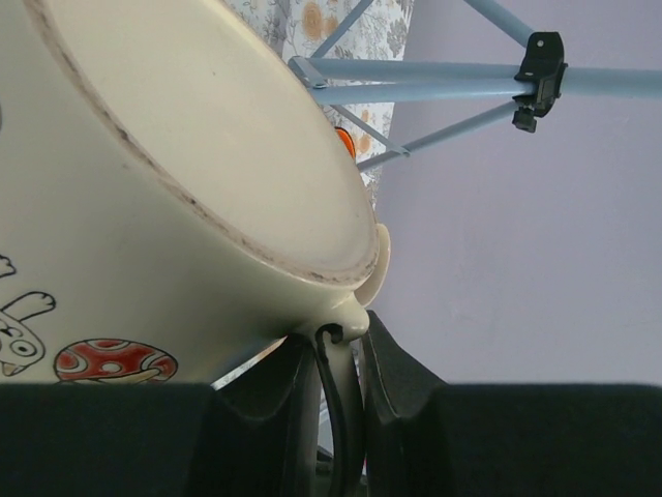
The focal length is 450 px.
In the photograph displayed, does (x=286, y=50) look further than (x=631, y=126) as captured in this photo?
No

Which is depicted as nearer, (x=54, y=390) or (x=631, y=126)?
(x=54, y=390)

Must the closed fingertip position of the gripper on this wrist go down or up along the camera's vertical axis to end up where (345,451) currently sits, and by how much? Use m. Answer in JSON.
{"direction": "down", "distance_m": 0.028}

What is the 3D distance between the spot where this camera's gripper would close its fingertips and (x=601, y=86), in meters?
0.288

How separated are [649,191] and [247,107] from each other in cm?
64.3

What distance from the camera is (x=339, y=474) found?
0.104 meters

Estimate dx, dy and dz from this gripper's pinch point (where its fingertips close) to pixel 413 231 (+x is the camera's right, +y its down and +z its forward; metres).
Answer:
(0.142, -0.051, 0.635)

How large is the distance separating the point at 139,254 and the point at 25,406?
0.053 meters

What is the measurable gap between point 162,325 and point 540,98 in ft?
1.042

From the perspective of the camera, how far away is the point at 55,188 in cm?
8.1

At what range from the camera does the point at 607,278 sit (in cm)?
62.6

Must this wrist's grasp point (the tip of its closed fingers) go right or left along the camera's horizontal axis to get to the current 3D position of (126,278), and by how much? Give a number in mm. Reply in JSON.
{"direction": "left", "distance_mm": 43}

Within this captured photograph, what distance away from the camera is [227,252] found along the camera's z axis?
0.282 ft

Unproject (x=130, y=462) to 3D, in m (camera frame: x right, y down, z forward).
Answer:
(-0.014, 0.015, 0.031)

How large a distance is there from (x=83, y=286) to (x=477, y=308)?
0.719 m

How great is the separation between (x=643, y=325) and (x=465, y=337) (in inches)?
10.29

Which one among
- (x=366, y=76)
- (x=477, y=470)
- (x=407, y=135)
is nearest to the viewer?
(x=477, y=470)

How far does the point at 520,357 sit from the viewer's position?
0.706 metres

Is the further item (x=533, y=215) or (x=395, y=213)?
(x=395, y=213)

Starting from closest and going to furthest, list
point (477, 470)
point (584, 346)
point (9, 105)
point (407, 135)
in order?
point (477, 470) < point (9, 105) < point (584, 346) < point (407, 135)

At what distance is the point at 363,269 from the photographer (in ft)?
0.395

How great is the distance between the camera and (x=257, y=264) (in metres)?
0.090

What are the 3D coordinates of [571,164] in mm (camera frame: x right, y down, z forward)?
(353, -124, 636)

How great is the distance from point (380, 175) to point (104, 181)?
0.721m

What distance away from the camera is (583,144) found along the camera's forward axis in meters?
0.624

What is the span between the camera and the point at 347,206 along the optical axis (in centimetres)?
14.4

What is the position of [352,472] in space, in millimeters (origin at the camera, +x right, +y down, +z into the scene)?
(5, 54, 105)
